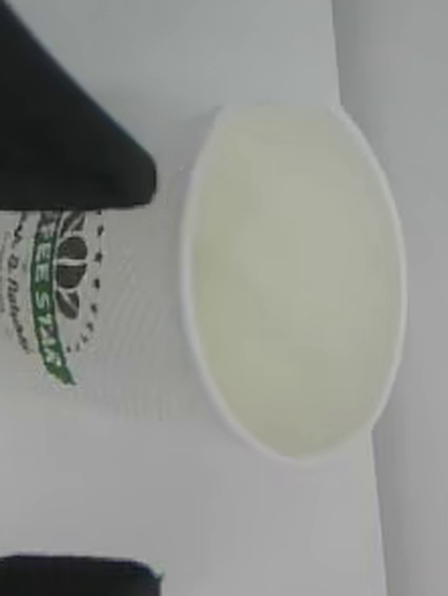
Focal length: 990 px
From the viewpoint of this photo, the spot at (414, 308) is 458 mm away.
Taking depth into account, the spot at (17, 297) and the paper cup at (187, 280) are 69 mm apart.
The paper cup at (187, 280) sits 207 mm from the camera.
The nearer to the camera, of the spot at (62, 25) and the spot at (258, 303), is the spot at (258, 303).
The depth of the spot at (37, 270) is 252 mm.
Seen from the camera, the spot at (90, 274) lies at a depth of 236 mm.
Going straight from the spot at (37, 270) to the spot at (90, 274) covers 22 mm.
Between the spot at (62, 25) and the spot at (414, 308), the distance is 206 mm.
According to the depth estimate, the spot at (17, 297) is 260 mm from the camera.
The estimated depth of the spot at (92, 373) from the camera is 246 mm.
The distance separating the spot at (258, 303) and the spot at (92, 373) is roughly 63 mm.
